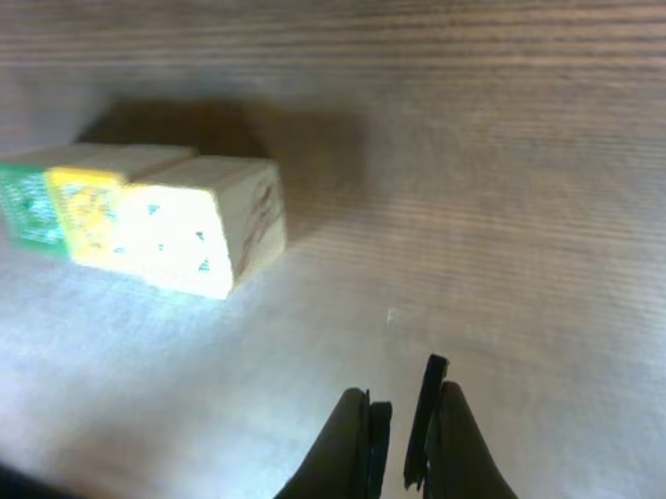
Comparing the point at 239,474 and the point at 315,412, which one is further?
the point at 239,474

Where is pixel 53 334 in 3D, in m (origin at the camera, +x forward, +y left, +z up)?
(0.247, 0.145, -0.045)

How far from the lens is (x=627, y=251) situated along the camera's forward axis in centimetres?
10.5

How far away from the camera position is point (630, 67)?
0.090 metres

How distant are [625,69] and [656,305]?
59mm

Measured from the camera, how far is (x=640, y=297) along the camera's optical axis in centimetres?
10.8

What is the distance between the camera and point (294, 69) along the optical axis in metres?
0.124

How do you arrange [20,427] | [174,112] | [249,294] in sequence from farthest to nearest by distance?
[20,427], [249,294], [174,112]

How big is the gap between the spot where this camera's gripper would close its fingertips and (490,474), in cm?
4.0

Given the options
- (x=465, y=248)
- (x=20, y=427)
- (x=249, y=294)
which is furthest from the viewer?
(x=20, y=427)

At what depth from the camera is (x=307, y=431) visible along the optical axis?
19.1cm

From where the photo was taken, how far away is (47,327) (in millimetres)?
246

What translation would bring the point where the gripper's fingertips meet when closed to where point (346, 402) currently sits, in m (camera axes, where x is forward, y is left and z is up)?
(-0.014, 0.006, 0.007)

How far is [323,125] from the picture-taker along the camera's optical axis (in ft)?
0.417

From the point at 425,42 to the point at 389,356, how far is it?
99mm

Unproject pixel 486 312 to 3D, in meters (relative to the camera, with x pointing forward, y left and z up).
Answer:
(0.130, -0.045, -0.019)

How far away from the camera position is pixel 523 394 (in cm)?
13.6

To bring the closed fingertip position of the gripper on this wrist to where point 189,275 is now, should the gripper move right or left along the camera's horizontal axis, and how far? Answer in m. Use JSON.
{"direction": "left", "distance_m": 0.048}

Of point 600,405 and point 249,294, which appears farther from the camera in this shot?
point 249,294

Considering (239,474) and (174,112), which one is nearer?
(174,112)

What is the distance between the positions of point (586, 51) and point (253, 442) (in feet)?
0.659

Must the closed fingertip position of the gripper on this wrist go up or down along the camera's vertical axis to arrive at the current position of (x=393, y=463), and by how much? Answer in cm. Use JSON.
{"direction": "down", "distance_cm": 5.0}

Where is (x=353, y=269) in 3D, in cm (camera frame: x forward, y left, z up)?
(14.4, -0.7, -0.6)

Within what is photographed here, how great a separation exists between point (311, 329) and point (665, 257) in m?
0.111

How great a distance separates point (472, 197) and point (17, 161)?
0.141 meters

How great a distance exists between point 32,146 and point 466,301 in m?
0.176

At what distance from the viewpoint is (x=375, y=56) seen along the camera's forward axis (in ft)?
0.370
